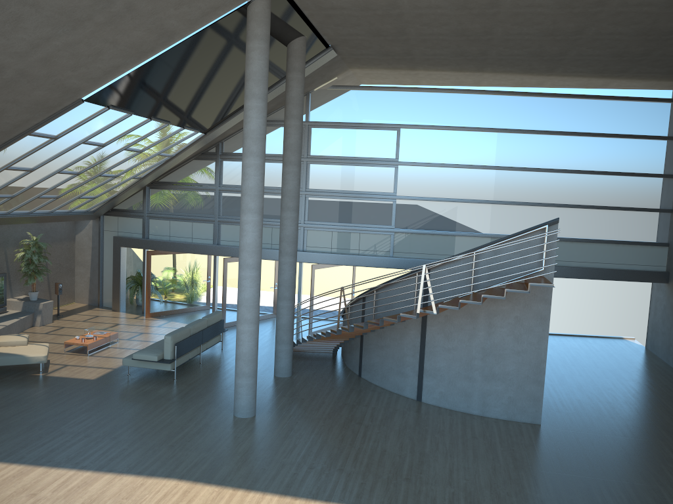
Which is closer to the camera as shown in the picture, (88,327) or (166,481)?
(166,481)

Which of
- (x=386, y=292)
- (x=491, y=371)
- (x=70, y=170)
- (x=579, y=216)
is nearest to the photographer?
(x=491, y=371)

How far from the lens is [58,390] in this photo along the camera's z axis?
10.8 meters

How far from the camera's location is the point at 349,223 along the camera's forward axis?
15.7 meters

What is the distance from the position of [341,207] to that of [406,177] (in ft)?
6.25

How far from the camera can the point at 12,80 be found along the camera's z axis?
8393mm

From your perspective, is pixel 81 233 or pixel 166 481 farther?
pixel 81 233

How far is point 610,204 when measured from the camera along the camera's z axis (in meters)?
15.2

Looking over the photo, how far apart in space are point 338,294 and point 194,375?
5655mm

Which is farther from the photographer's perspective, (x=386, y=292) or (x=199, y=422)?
(x=386, y=292)

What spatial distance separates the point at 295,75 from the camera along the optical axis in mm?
11545

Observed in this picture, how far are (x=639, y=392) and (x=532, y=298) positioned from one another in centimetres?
432

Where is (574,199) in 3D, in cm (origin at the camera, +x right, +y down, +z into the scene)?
(623, -137, 1525)

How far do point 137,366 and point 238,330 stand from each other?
10.4 ft

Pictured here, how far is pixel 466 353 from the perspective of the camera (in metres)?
10.5

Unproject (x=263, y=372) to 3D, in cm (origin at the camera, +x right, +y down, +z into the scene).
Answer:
(-156, 257, 1241)

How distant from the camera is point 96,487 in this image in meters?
7.37

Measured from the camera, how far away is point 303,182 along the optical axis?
15752mm

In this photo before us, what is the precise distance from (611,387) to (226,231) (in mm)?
10452

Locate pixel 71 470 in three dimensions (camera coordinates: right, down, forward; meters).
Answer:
(-3.53, 2.92, 7.77)

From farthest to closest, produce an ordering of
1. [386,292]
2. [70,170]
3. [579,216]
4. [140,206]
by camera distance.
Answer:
1. [140,206]
2. [579,216]
3. [70,170]
4. [386,292]

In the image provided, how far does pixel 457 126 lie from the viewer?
15191 mm

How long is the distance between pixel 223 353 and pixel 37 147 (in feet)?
19.5
